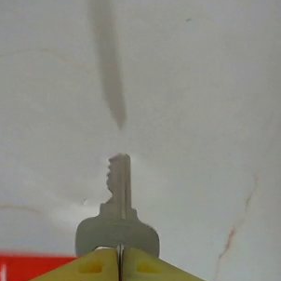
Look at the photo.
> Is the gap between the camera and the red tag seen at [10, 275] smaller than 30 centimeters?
Yes.
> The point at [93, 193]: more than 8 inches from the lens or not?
No.
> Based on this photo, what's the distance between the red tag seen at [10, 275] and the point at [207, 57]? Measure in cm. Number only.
12.0
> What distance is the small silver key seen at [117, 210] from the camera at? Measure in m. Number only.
0.147
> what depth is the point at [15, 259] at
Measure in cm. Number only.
15.2
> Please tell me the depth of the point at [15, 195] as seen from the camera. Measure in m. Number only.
0.148
